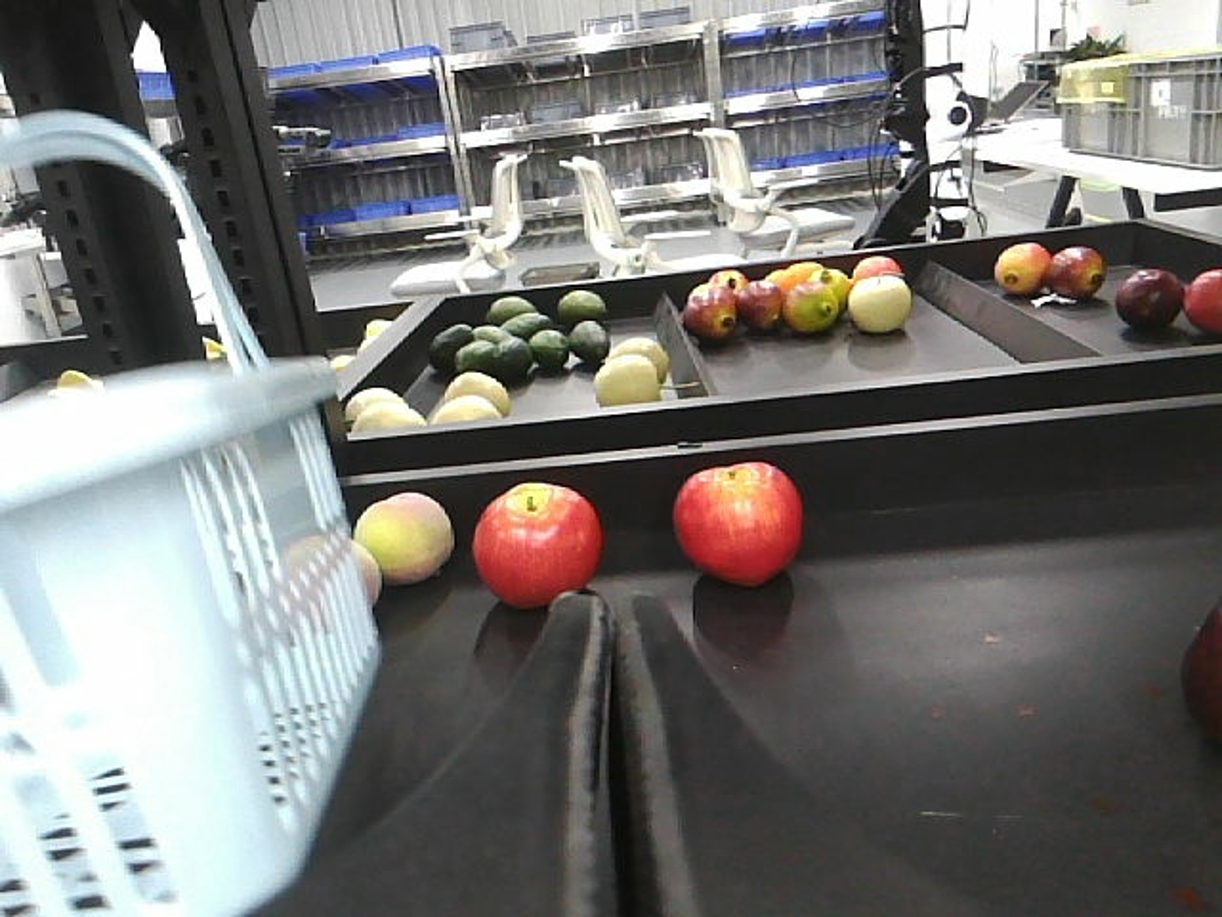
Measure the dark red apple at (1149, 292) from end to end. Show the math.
Real size ≈ 6.9 cm
Opposite edges: (1149, 270), (1149, 327)
Size in pixels = 327 - 270 = 57 px
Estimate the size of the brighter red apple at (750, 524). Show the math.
Real size ≈ 9.3 cm
Opposite edges: (674, 524), (800, 524)
Size in pixels = 800 - 674 = 126 px
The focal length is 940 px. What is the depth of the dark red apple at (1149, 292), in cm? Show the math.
Depth = focal length * real size / size in pixels = 940 * 6.9 / 57 = 113.8 cm
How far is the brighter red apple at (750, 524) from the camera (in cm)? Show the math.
Depth = focal length * real size / size in pixels = 940 * 9.3 / 126 = 69.4 cm
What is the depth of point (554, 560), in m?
0.687
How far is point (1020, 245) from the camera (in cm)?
140.2
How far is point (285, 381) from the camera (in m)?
0.430
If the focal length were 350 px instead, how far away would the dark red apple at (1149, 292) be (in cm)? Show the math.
Depth = focal length * real size / size in pixels = 350 * 6.9 / 57 = 42.4 cm
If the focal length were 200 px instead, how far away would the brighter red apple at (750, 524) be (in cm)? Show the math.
Depth = focal length * real size / size in pixels = 200 * 9.3 / 126 = 14.8 cm
